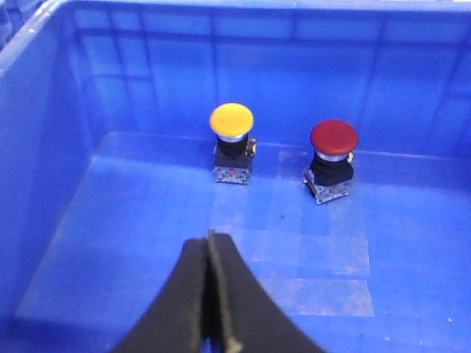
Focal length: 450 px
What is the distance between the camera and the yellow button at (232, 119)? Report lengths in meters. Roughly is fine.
0.38m

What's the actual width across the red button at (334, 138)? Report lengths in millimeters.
37mm

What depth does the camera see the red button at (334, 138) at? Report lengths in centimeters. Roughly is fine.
36cm

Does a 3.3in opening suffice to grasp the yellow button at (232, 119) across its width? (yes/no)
Yes

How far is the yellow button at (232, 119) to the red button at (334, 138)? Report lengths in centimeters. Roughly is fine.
8cm

